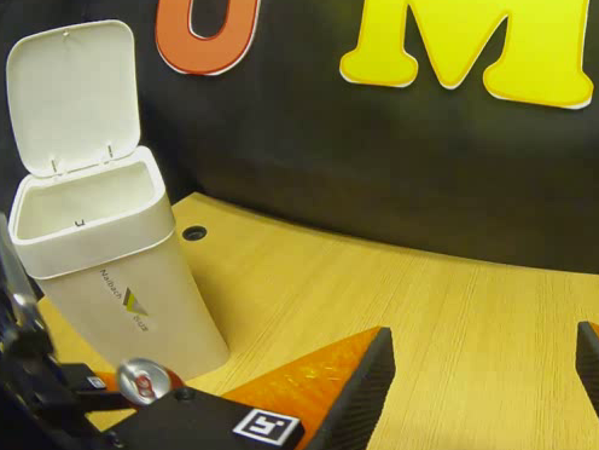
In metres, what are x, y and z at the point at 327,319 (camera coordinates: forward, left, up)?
(0.586, -0.033, -0.163)

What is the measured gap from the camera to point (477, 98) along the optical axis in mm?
448

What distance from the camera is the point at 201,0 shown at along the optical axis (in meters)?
0.61

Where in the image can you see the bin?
(111, 282)

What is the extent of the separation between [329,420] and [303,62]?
56.8 centimetres

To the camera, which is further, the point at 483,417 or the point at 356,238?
the point at 356,238

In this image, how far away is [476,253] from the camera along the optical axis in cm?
63.8

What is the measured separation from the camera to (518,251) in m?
0.59

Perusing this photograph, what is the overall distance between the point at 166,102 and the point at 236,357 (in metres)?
0.57

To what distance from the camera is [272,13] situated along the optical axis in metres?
0.54

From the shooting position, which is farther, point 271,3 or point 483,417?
point 271,3

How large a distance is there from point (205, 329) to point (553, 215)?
544 mm

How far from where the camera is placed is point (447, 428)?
387 millimetres

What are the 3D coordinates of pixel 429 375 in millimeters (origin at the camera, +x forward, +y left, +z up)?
(463, -146, -230)

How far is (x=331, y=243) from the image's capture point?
75.7cm

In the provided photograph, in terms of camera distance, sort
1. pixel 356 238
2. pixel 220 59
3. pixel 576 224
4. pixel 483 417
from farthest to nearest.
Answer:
1. pixel 356 238
2. pixel 220 59
3. pixel 576 224
4. pixel 483 417

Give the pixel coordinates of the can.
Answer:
[141,379]

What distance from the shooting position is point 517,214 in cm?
53.3

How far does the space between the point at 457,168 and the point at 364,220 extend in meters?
0.22
